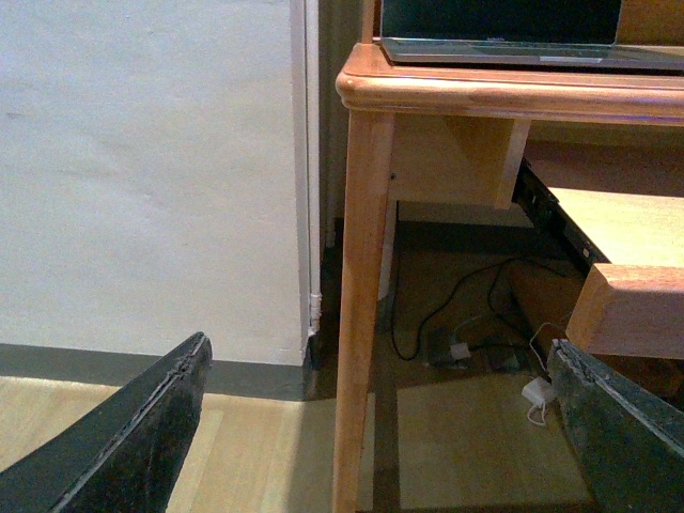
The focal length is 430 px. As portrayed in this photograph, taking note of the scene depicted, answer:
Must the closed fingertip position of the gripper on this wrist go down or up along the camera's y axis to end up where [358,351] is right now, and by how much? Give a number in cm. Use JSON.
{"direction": "down", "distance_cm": 7.9}

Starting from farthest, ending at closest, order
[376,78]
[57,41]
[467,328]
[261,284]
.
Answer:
[467,328] > [261,284] > [57,41] > [376,78]

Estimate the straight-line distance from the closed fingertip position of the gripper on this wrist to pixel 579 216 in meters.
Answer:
0.264

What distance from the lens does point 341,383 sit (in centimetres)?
51.9

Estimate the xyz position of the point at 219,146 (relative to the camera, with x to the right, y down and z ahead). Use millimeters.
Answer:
(-194, -184, 678)

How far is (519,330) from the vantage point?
1193 mm

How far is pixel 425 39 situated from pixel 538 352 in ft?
2.843

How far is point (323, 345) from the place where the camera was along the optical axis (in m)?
1.102

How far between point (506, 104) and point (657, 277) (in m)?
0.164

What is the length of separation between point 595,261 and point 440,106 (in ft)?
0.505

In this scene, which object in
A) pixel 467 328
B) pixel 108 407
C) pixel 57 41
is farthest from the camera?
pixel 467 328

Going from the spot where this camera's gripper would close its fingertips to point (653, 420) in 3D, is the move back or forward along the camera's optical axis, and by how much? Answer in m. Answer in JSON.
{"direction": "back", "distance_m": 0.030}

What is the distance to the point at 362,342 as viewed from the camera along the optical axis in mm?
478

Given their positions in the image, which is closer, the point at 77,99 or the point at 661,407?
the point at 661,407

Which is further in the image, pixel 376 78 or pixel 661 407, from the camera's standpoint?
pixel 376 78

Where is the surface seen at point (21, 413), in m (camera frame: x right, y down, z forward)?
(-0.684, 0.322, 0.903)

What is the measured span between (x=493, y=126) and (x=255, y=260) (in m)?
0.527

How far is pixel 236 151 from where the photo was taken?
2.241 ft

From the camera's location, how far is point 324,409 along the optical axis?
0.945 m

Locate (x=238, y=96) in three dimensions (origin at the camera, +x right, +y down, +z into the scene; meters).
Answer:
(-0.154, -0.249, 0.639)

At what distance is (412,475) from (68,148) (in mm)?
850

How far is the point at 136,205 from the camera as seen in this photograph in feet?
2.406

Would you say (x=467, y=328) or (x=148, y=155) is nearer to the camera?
(x=148, y=155)

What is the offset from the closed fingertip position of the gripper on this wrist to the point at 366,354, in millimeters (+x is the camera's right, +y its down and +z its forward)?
(19, 84, 388)

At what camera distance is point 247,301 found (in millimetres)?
838

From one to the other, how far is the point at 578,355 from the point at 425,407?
0.941 m

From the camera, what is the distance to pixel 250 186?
2.348ft
